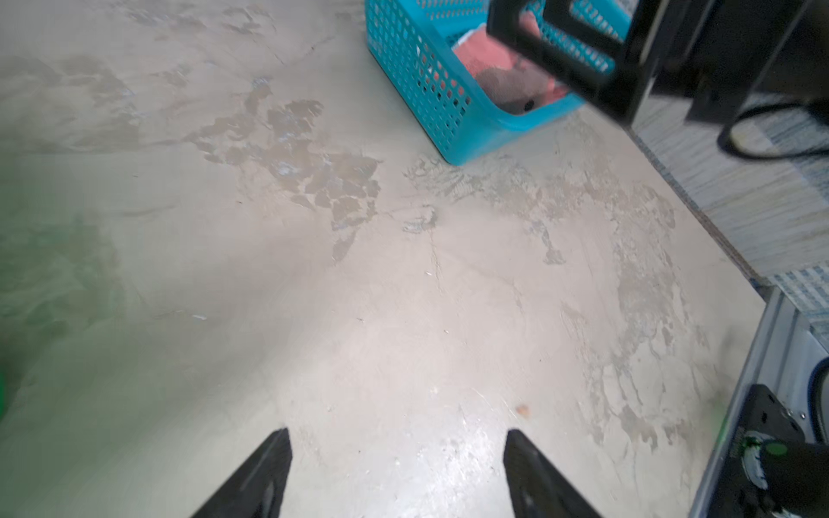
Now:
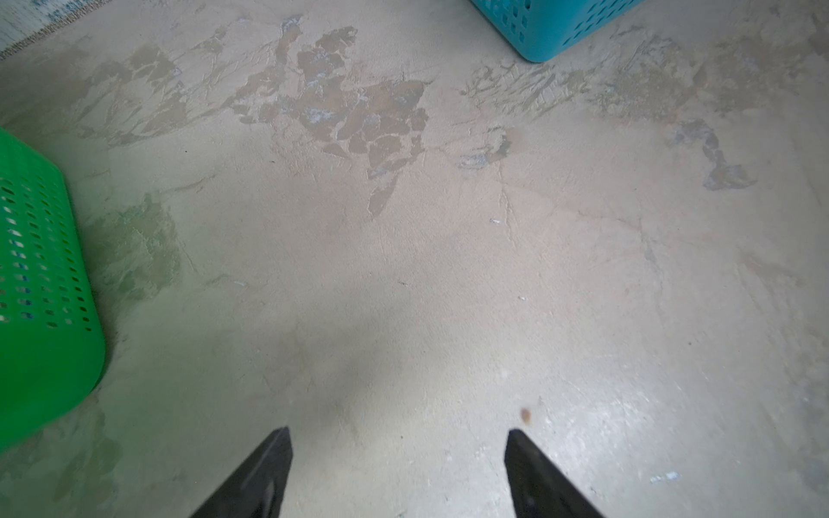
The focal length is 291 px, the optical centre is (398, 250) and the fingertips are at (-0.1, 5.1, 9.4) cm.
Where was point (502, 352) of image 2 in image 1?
[434, 373]
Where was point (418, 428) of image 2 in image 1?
[373, 442]
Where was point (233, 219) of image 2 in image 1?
[193, 252]
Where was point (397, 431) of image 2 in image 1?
[355, 446]
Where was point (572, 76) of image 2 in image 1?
[474, 179]
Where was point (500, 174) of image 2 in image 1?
[431, 239]
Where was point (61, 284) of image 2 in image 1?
out of view
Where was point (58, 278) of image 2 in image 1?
out of view
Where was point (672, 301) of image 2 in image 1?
[531, 333]
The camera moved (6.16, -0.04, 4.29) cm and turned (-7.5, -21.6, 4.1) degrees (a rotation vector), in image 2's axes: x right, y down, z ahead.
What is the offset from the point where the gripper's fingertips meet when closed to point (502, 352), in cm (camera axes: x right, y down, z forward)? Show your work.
Same point in image 1: (434, 373)
Lens distortion: small
Corrected for the turn = (434, 373) rotated by (7.5, 21.6, -4.1) degrees = (561, 336)
Disparity in x = 561 - 502 = 59 px
Pixels from centre = 561 - 398 = 163 px
Depth = (focal length × move right - pixels from centre × move ahead) / disparity = (291 × 6.16 - 163 × 4.29) / 59 = (1792.56 - 699.27) / 59 = 1093.29 / 59 = 18.5 cm
Right of the camera ≈ 6.7 cm
Down from the camera ≈ 6.1 cm
From the fingertips = (right, down, depth) - fingertips = (6.7, 6.1, 18.5) - (-0.1, 5.1, 9.4) = (6.8, 1.0, 9.1) cm
Between the fingers? no
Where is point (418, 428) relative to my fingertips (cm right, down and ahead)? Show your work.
Same point in image 1: (373, 442)
Lens distortion: small
Corrected for the turn = (373, 442) rotated by (7.5, 21.6, -4.1) degrees = (495, 396)
Disparity in x = 495 - 418 = 77 px
Pixels from centre = 495 - 398 = 97 px
Depth = (focal length × move right - pixels from centre × move ahead) / disparity = (291 × 6.16 - 97 × 4.29) / 77 = (1792.56 - 416.13) / 77 = 1376.43 / 77 = 17.9 cm
Right of the camera ≈ 1.2 cm
Down from the camera ≈ 10.4 cm
From the fingertips = (right, down, depth) - fingertips = (1.2, 10.4, 17.9) - (-0.1, 5.1, 9.4) = (1.3, 5.3, 8.5) cm
Between the fingers? no
